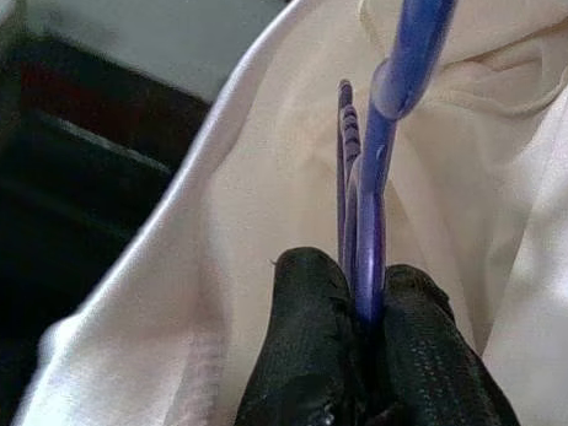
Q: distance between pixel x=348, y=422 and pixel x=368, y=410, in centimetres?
0.6 cm
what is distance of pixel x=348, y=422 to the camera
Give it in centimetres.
5.6 cm
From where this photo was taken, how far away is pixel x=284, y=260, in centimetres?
9.0 cm
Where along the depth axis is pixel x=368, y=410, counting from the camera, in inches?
2.4 in
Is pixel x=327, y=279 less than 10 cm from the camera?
Yes
